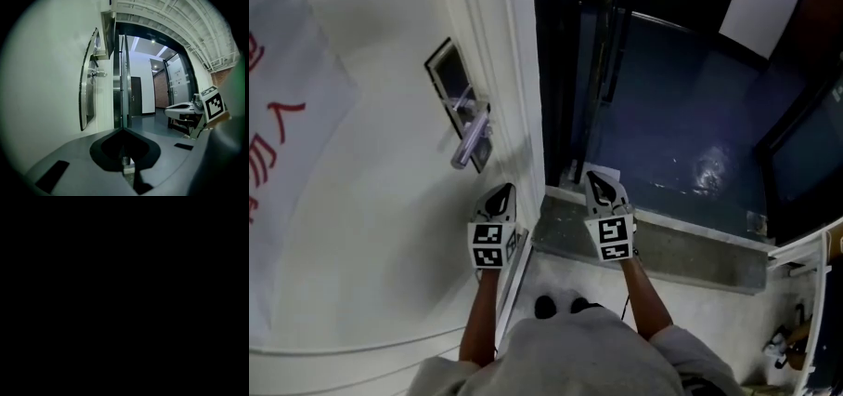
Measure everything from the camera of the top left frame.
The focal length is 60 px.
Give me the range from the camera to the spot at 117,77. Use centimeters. It's 50.1 cm away.
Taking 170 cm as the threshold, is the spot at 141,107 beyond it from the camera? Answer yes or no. yes
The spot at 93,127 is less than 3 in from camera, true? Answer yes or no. no
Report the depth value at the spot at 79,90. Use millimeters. It's about 105 mm away.
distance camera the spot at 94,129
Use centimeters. The depth is 16.1 cm.
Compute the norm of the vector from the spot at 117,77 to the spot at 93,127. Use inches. My estimate is 17.6 in.
